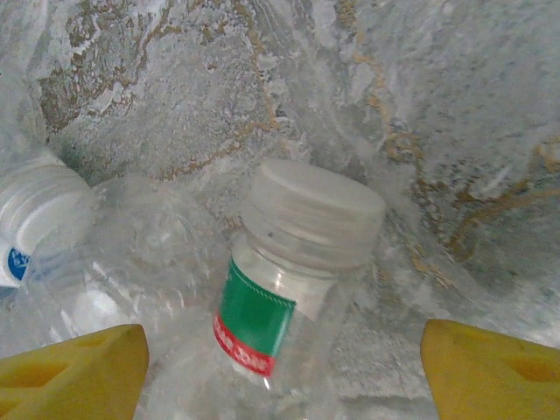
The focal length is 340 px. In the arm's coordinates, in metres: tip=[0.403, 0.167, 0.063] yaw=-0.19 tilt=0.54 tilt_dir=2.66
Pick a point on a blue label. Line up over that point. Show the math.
Blue label: pixel (18, 262)
Where the gripper would land: (287, 337)
Error right in the picture ≈ -0.143 m
Error up in the picture ≈ -0.006 m, after correcting for the viewing angle (in raw pixels, the point is above the landing spot)
Picture right, in the arm's axes = (cos(yaw), sin(yaw)) = (cos(-0.19), sin(-0.19)) = (0.982, -0.189)
Picture up, in the arm's axes = (-sin(yaw), cos(yaw)) = (0.189, 0.982)
Move = error right × picture right + error up × picture up = -0.143 × (0.982, -0.189) + (-0.006) × (0.189, 0.982) = (-0.142, 0.021) m
Target = tip + move = (0.403, 0.167) + (-0.142, 0.021) = (0.261, 0.188) m
Distance to move = √((-0.142)² + 0.021²) = 0.144 m
Lined up before moving (within 0.02 m)? 0.144 ≥ 0.02, so no
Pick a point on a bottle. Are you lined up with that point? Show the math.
Bottle: pixel (254, 362)
Where the gripper would land: (287, 337)
Error right in the picture ≈ -0.009 m
Error up in the picture ≈ -0.010 m
Picture right, in the arm's axes = (cos(yaw), sin(yaw)) = (cos(-0.19), sin(-0.19)) = (0.982, -0.189)
Picture up, in the arm's axes = (-sin(yaw), cos(yaw)) = (0.189, 0.982)
Move = error right × picture right + error up × picture up = -0.009 × (0.982, -0.189) + (-0.010) × (0.189, 0.982) = (-0.011, -0.008) m
Target = tip + move = (0.403, 0.167) + (-0.011, -0.008) = (0.392, 0.159) m
Distance to move = √((-0.011)² + (-0.008)²) = 0.014 m
Lined up (within 0.02 m)? 0.014 < 0.02, so yes
